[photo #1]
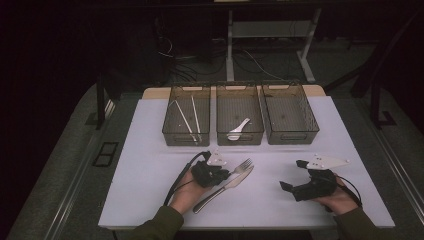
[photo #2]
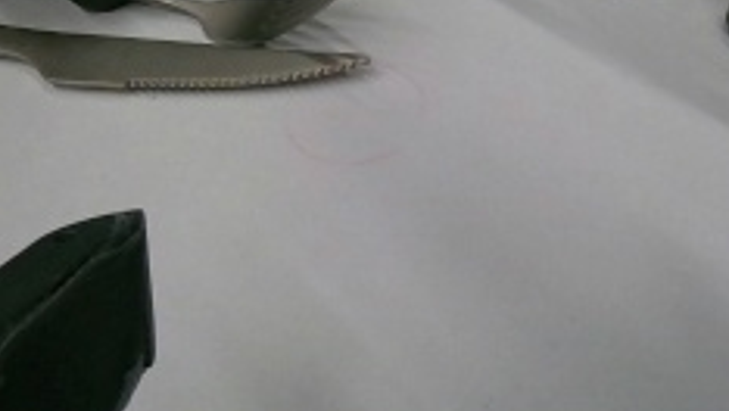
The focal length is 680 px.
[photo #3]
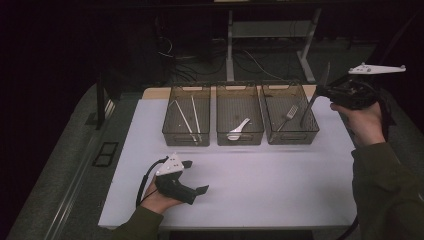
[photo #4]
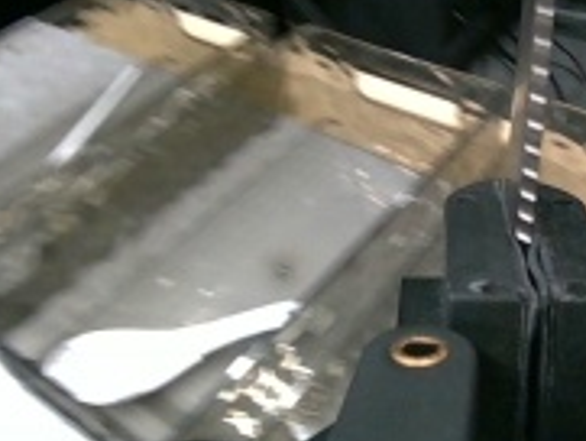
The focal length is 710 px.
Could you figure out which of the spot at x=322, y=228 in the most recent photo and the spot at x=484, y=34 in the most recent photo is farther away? spot at x=484, y=34 in the most recent photo
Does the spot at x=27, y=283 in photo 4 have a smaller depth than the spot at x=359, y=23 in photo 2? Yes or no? no
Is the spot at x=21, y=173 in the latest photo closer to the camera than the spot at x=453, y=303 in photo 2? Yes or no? no
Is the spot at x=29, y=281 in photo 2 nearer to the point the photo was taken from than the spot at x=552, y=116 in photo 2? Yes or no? yes
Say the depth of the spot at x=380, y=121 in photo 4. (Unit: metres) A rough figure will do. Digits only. 0.47
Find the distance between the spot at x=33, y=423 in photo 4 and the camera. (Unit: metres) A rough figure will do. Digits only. 0.38
